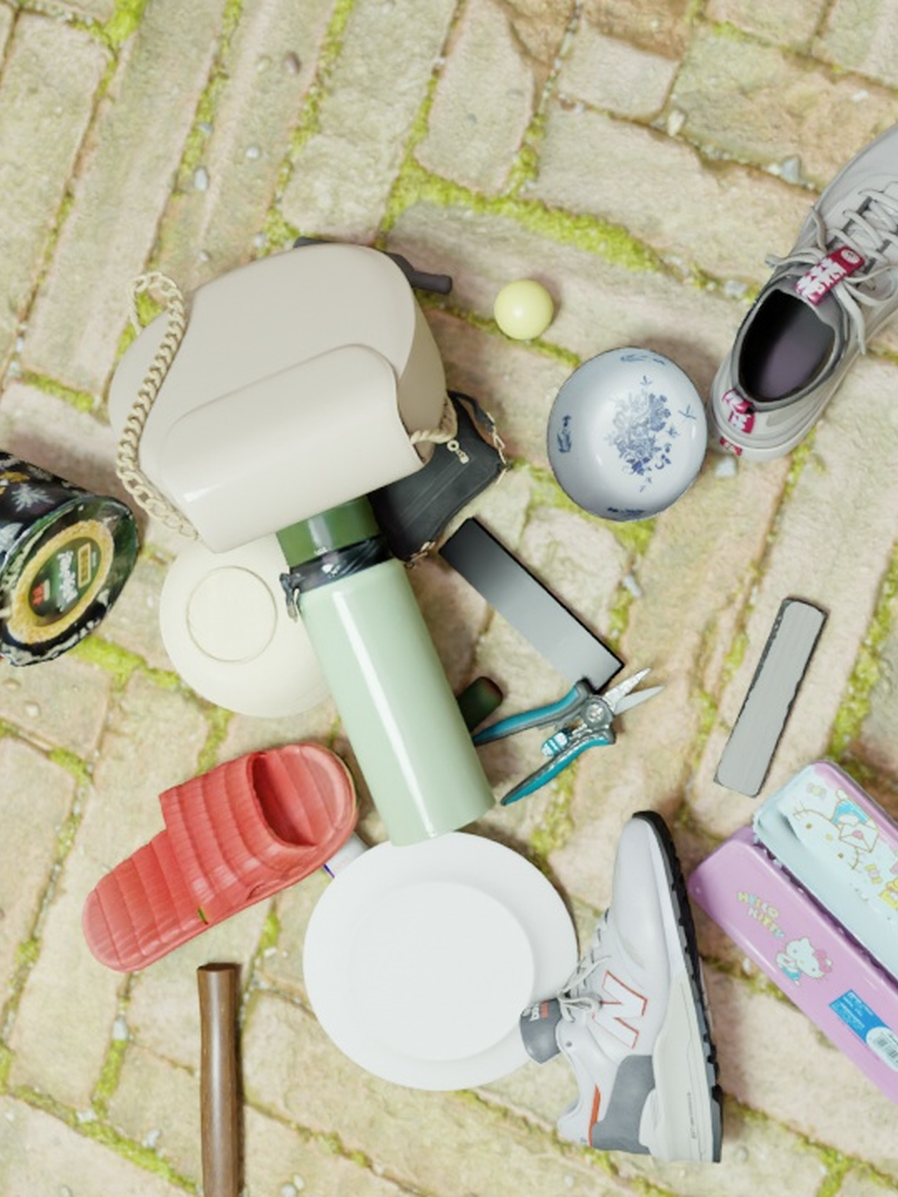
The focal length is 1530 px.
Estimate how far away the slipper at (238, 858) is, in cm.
106.5
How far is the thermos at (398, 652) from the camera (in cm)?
100.6
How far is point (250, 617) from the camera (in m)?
1.024
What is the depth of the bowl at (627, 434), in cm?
101.4
